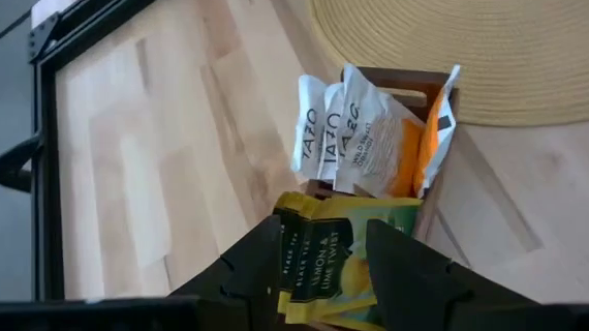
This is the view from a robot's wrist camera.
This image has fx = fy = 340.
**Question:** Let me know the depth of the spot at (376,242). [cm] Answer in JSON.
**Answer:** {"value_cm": 9.2}

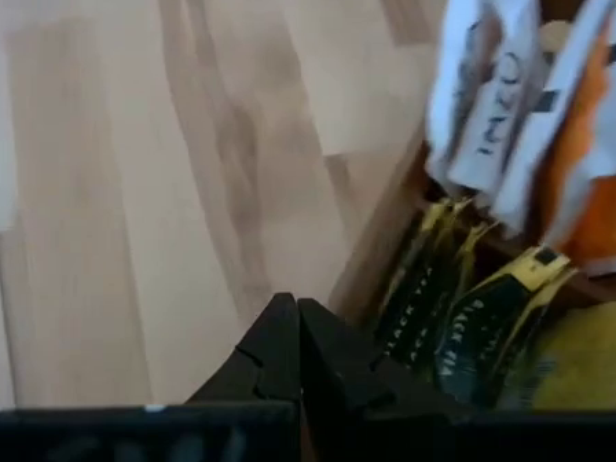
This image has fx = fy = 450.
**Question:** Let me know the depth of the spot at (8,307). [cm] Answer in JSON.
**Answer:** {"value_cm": 17.0}

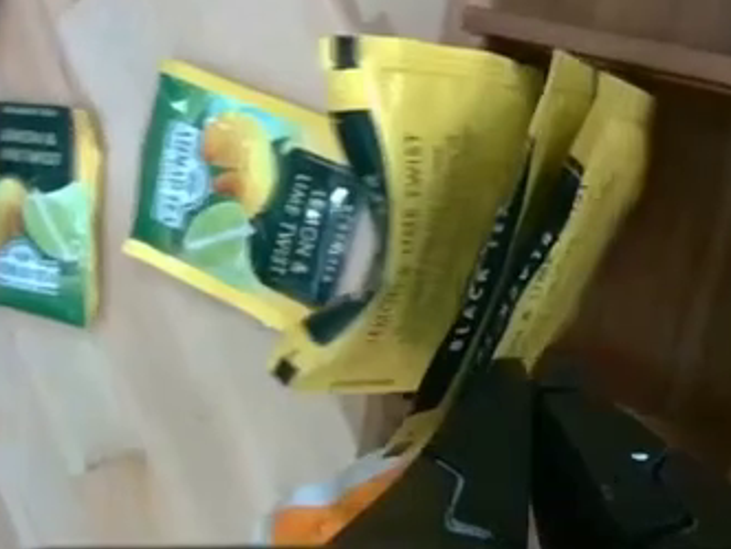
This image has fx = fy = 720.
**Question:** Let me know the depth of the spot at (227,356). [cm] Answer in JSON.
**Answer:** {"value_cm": 23.9}

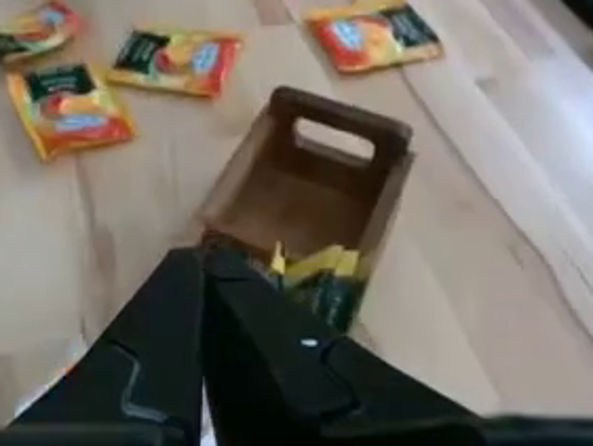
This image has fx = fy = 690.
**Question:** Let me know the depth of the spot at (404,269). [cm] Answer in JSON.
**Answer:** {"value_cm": 36.9}

